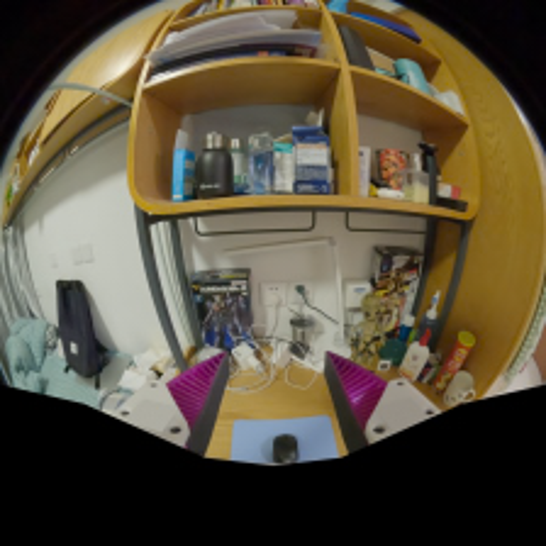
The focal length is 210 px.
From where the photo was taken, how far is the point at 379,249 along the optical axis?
651mm

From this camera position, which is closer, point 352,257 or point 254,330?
point 352,257

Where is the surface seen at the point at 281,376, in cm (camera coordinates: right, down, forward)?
(2.6, 34.1, 63.9)

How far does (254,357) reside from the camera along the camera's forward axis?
669 mm

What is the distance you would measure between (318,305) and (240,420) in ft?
1.556

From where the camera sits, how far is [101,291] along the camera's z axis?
2.395 feet

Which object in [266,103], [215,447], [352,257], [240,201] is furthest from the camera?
[352,257]

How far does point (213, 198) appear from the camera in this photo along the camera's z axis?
37.4cm

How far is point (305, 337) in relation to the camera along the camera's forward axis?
0.699 meters

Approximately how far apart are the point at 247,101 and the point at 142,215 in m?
0.407

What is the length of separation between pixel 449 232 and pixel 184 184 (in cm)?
80.1

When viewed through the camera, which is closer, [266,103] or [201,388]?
[201,388]

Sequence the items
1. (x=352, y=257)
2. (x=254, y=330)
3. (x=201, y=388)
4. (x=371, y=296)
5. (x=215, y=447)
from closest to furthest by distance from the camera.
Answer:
(x=201, y=388), (x=215, y=447), (x=371, y=296), (x=352, y=257), (x=254, y=330)

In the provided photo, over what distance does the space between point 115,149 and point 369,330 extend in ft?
3.664

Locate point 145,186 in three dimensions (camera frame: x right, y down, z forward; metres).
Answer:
(-0.270, -0.180, 0.361)

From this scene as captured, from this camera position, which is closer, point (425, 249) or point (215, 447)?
point (215, 447)

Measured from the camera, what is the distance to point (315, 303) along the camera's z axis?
75.3cm

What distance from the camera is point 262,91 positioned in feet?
1.251

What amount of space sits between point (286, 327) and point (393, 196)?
0.590 meters

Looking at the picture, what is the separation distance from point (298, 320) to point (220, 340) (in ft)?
0.926

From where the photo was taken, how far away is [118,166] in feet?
1.750

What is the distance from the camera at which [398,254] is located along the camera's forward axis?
2.026 feet

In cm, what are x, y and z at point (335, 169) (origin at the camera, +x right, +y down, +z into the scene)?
(13.0, -21.7, 40.0)
